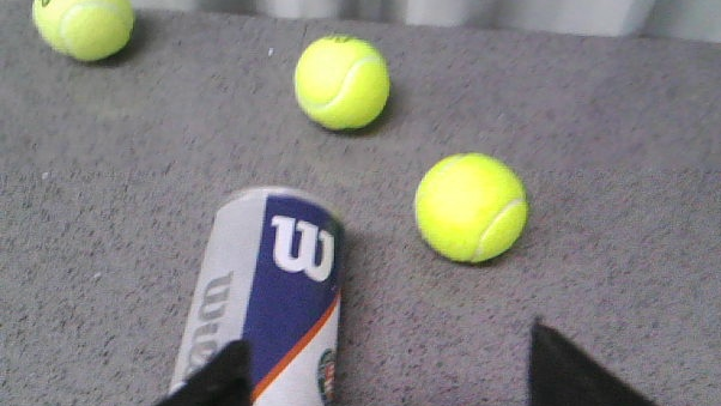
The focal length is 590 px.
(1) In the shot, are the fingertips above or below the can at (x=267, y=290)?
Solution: below
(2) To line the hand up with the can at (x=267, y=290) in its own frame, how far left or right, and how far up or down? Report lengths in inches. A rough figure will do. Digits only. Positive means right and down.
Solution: -2, 2
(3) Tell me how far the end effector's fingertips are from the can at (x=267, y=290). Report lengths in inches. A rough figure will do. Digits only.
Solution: 7
